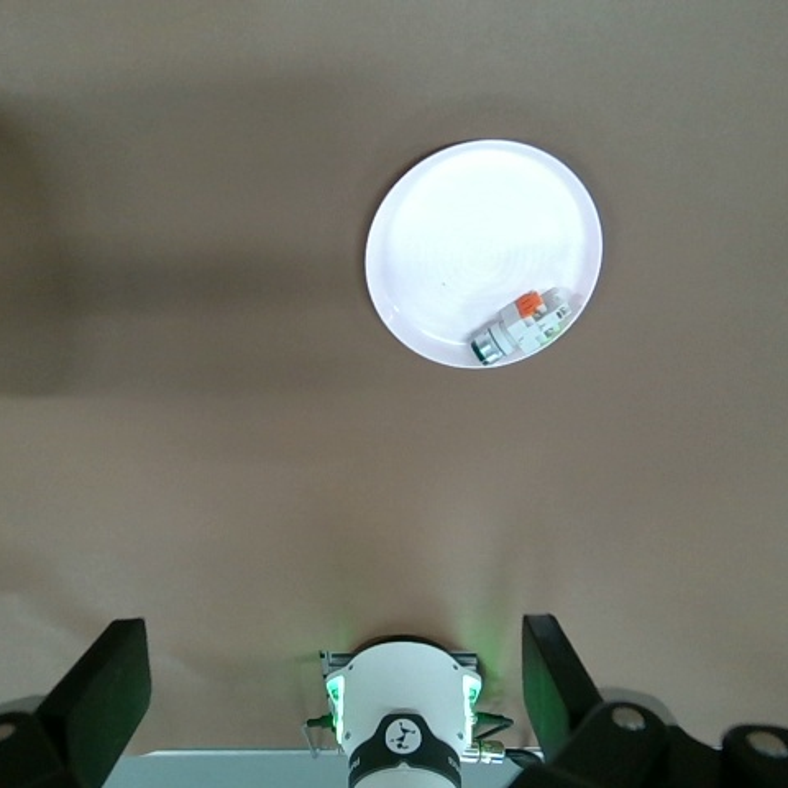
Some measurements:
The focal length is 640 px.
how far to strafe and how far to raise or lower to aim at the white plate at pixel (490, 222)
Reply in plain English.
The offset is 10.2 cm right and 15.6 cm up.
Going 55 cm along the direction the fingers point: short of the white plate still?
No
